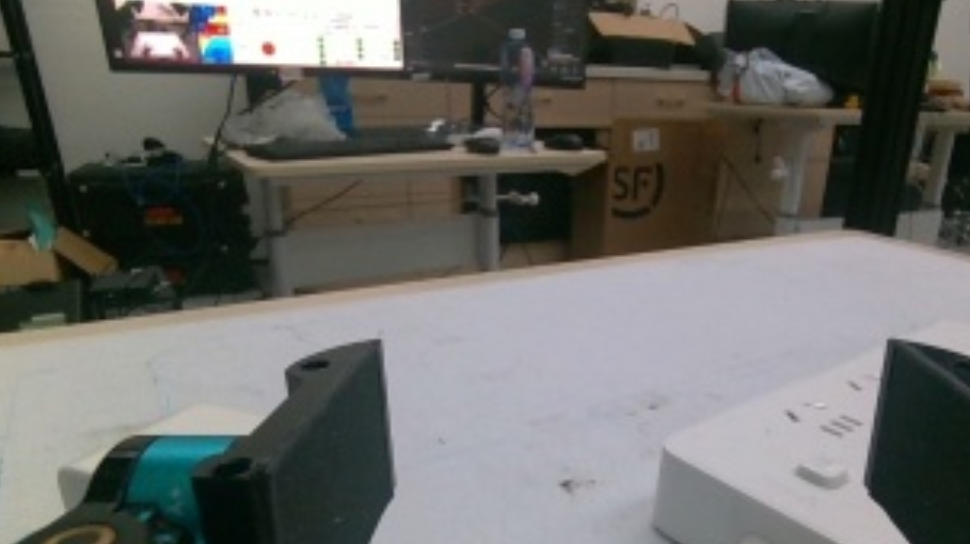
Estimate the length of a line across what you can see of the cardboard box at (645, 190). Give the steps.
Actual size ≈ 56.9 cm
Endpoints: (577, 186), (711, 194)
Size in the image = √((711 − 577)² + (194 − 186)²) = 134 px
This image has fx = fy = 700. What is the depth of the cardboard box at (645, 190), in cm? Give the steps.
Depth = focal length × actual size ÷ size in the image = 700 × 56.9 ÷ 134 = 297.2 cm
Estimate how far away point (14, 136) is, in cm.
236.5
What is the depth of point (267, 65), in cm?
150.6
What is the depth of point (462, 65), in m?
1.720
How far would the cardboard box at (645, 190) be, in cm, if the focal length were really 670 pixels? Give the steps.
Depth = focal length × actual size ÷ size in the image = 670 × 56.9 ÷ 134 = 284.5 cm
